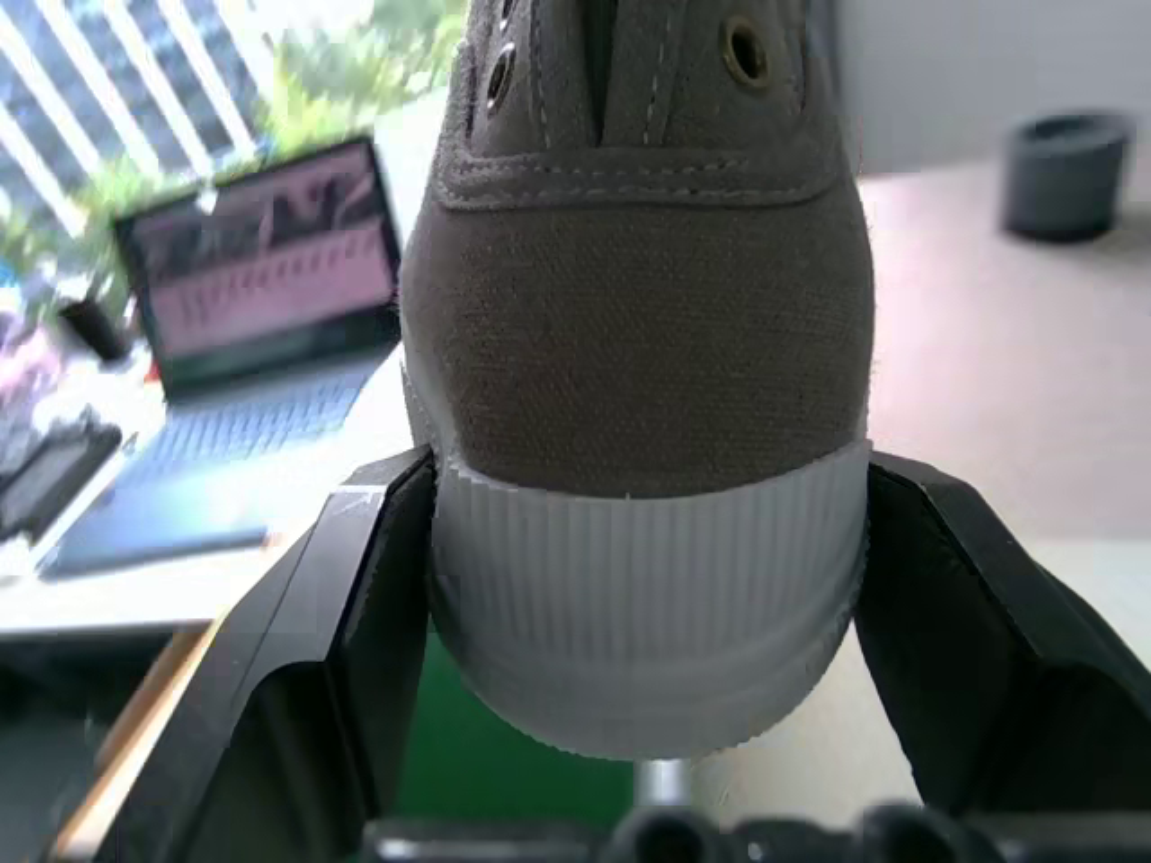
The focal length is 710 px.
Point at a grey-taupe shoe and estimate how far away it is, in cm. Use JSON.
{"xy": [637, 304], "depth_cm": 7.0}
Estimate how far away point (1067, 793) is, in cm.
6.2
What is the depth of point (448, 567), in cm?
8.1
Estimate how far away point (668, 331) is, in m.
0.070
